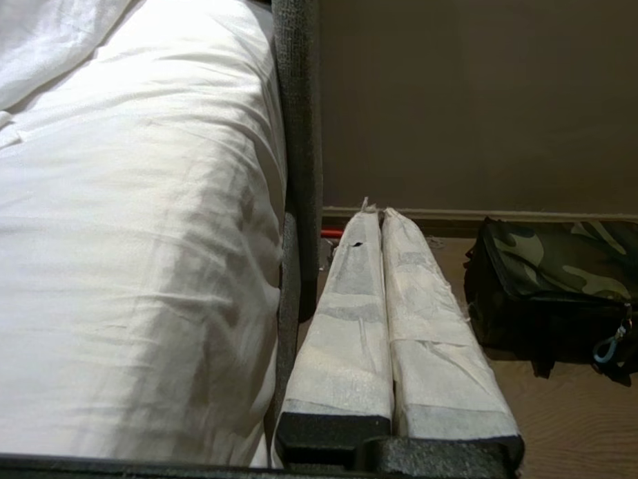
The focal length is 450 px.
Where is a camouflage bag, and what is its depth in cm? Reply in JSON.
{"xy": [574, 286], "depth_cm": 75.6}
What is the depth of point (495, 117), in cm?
86.6
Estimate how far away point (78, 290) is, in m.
0.231
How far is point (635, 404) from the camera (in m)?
0.784
